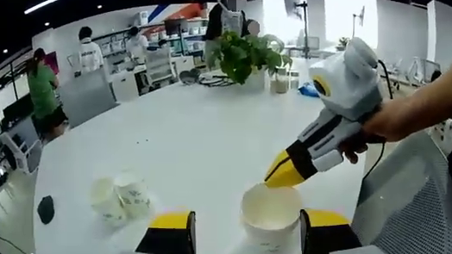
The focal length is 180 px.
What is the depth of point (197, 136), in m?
0.549
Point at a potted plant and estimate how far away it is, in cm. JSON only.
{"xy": [244, 58], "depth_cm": 75.0}
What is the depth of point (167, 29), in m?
3.449
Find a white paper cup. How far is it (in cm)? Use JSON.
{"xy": [104, 200], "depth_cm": 22.1}
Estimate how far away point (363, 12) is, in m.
1.951
